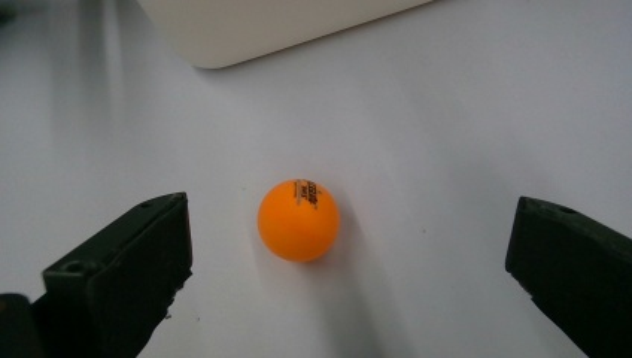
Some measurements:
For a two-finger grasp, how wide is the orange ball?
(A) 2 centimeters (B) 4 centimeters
(B) 4 centimeters
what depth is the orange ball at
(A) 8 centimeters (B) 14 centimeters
(B) 14 centimeters
